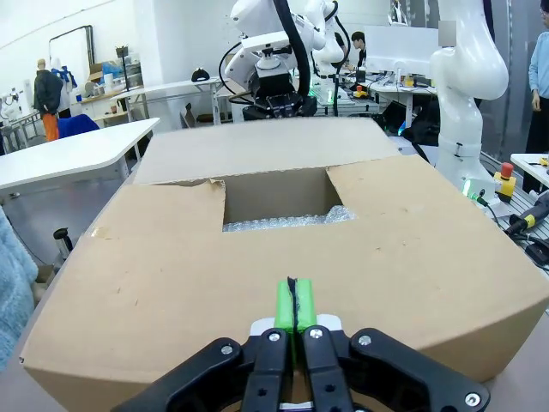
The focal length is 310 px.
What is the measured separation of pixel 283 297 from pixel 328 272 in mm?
53

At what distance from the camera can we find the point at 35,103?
354.3cm

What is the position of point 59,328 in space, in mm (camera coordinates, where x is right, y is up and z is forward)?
(-125, -69, 142)

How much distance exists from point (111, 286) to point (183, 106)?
4.320m

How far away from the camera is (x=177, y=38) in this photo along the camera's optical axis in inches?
137.51

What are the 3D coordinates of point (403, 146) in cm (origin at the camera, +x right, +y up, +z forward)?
(89.4, 43.6, 196.9)

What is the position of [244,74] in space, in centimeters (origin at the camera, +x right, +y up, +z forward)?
(-5.2, 24.5, 52.2)

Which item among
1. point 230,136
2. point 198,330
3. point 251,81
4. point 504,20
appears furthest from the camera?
point 504,20

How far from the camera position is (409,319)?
0.462ft

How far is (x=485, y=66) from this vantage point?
459mm

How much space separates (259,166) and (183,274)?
0.202 metres

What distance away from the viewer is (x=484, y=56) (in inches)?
17.83

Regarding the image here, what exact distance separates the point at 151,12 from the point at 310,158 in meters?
3.709

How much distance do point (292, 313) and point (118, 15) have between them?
5.313 meters

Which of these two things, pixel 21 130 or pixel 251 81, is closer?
pixel 251 81

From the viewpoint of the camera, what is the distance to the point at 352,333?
137 millimetres

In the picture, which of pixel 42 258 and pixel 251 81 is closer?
pixel 251 81

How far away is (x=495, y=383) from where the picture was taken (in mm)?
188

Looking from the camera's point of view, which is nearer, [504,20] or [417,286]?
[417,286]

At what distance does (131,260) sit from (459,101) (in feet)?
2.329

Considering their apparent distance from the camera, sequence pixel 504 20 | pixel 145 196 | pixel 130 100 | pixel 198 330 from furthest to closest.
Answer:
1. pixel 130 100
2. pixel 504 20
3. pixel 145 196
4. pixel 198 330

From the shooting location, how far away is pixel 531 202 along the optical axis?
2.303 feet

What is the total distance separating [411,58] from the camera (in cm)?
195.4
